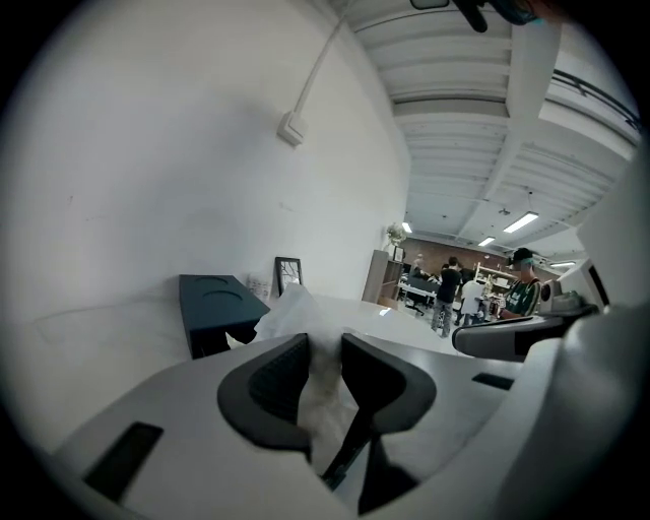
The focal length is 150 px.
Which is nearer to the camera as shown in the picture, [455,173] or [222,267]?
[222,267]

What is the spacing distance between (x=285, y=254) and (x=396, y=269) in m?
1.287

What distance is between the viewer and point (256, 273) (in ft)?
1.479

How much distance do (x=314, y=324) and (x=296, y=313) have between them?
0.021 metres

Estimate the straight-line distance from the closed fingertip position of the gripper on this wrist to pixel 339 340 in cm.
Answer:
0.9

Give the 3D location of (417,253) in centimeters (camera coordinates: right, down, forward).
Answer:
(274.7, -21.2, 407.6)

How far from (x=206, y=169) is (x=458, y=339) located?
1.762 ft

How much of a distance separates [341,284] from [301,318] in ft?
2.655

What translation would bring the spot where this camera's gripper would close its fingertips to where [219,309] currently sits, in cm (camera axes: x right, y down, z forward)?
(-18.5, 3.0, 11.7)

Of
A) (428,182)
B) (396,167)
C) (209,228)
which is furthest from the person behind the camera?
(428,182)

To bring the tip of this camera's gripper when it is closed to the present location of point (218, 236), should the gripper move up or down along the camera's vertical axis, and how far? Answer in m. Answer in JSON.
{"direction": "up", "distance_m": 0.118}

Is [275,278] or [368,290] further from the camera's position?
[368,290]

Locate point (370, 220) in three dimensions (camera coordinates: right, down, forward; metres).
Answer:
(0.323, -0.278, 1.029)

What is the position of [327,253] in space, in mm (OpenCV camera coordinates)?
(18, -35, 733)

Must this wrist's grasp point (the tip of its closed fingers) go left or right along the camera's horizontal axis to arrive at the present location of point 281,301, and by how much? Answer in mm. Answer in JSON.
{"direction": "left", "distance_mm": 47}

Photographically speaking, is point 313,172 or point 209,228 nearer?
point 209,228

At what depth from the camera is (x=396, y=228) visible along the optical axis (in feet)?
3.855

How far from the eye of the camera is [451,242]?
12.112 ft

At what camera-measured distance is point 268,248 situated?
1.583 ft

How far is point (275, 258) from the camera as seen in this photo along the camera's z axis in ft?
1.677

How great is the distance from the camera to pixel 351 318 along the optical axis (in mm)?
500

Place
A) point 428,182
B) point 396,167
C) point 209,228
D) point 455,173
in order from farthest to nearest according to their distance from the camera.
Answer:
point 428,182, point 455,173, point 396,167, point 209,228

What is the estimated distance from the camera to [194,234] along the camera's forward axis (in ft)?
1.001

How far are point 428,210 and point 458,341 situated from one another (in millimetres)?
3975

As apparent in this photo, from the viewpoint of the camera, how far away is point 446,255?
374.4 centimetres

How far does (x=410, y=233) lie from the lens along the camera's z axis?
4106 millimetres

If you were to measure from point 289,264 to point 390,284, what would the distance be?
118.7 cm
